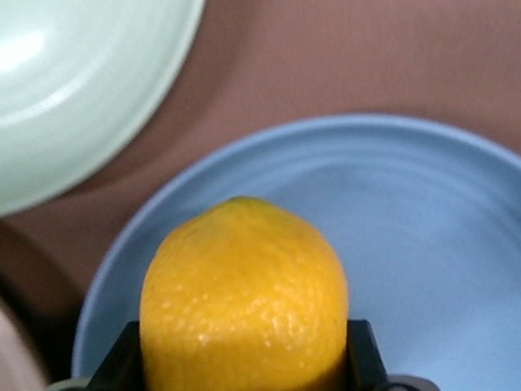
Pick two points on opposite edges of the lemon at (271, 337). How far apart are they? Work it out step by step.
Real size ≈ 5.2 cm
Edges: (140, 337), (346, 337)
Apparent size = 346 - 140 = 206 px
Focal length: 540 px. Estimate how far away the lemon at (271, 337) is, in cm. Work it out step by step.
Depth = focal length * real size / apparent size = 540 * 5.2 / 206 = 13.6 cm
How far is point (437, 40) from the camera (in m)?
0.19
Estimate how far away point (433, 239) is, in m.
0.19
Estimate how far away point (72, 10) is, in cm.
18.5
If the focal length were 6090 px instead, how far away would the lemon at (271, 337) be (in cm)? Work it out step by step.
Depth = focal length * real size / apparent size = 6090 * 5.2 / 206 = 153.7 cm
